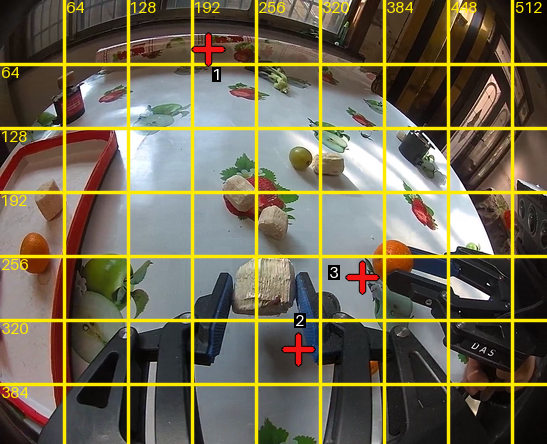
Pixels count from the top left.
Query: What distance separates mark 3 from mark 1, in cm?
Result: Approx. 61.5 cm
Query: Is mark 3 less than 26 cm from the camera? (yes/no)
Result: Yes
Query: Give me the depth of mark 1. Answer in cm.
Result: Approx. 40.5 cm
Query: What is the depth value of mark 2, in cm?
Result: Approx. 13.4 cm
